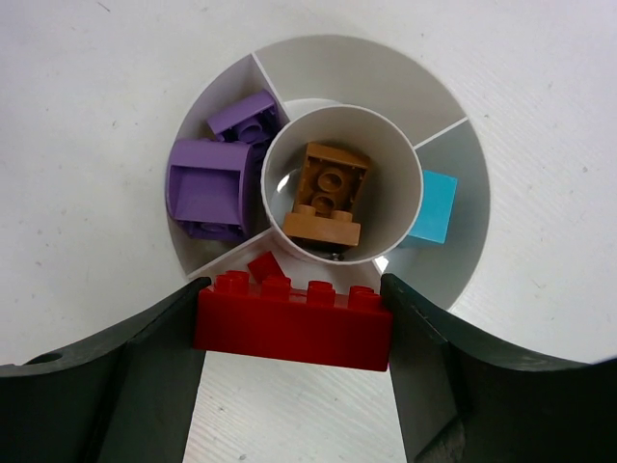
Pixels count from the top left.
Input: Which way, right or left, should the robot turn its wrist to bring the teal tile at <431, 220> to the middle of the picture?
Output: right
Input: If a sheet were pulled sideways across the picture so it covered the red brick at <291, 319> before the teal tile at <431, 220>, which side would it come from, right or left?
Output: left
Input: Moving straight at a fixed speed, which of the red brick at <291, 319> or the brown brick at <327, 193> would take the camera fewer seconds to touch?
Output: the red brick
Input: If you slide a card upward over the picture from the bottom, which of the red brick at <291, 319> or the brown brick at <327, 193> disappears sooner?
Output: the red brick
